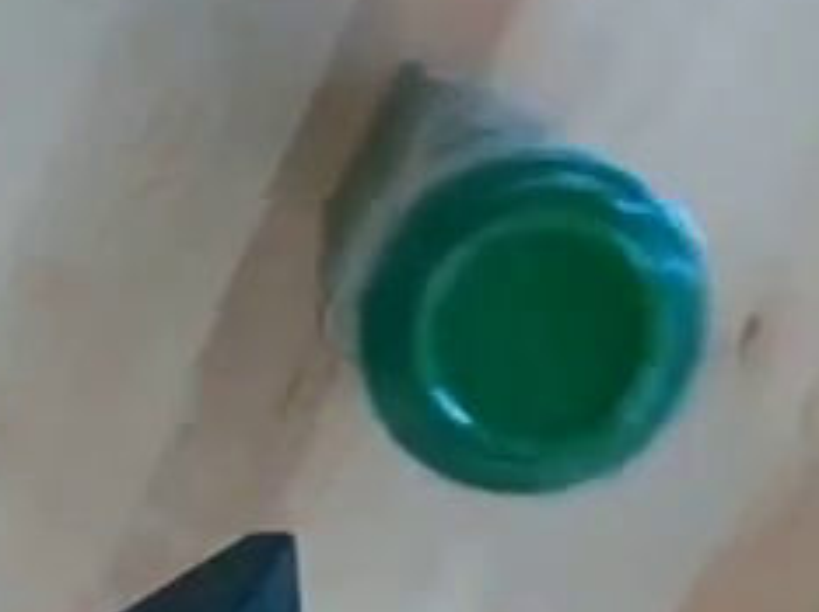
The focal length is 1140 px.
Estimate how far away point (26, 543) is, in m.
0.25
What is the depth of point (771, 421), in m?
0.27
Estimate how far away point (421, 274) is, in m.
0.14
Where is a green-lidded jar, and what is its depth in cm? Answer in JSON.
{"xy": [512, 264], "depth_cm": 13.6}
